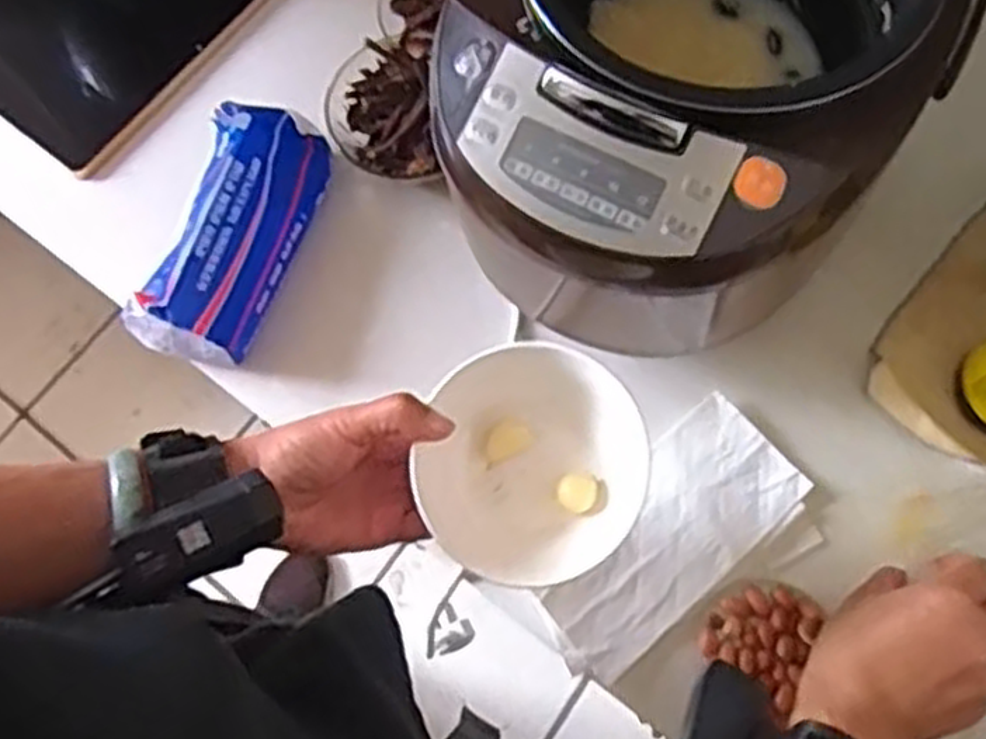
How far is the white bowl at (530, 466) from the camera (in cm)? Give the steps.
Opposite edges: (530, 342), (530, 592)
True size ≈ 12.9 cm
Size in pixels = 592 - 342 = 250 px
Focal length ≈ 970 px
Depth = focal length · true size / size in pixels = 970 · 12.9 / 250 = 50.1 cm
